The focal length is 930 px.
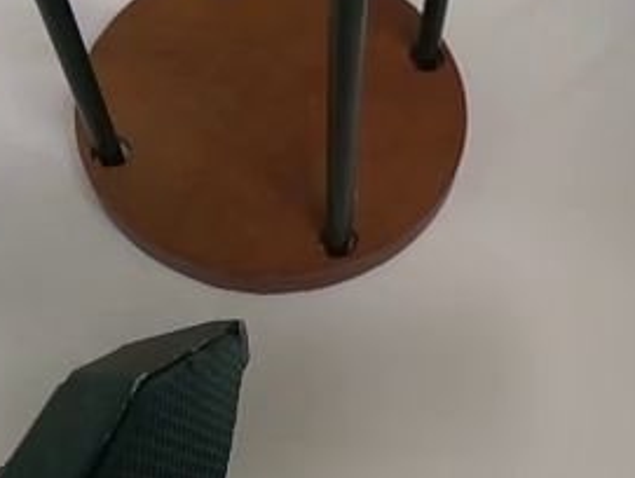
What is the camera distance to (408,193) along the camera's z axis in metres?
0.242

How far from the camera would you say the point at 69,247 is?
0.812 ft

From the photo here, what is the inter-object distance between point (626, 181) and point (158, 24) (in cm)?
13.8

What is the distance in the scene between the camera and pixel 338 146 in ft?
0.625

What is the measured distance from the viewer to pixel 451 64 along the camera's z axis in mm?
260

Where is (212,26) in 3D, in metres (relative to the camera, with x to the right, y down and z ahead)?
(-0.028, -0.059, 0.267)

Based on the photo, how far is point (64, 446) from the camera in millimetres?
73

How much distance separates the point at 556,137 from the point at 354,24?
4.68 inches

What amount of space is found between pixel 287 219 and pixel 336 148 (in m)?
0.052

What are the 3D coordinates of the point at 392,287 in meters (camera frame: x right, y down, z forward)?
(0.020, 0.013, 0.240)

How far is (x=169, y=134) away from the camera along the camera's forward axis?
252 mm

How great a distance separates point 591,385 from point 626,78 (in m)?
0.097

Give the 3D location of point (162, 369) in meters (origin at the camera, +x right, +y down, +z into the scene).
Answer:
(-0.014, 0.012, 0.085)

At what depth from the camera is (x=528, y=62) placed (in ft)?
0.887

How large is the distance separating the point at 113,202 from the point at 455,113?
0.304 feet

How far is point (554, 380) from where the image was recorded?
0.228 meters

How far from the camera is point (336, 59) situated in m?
0.167
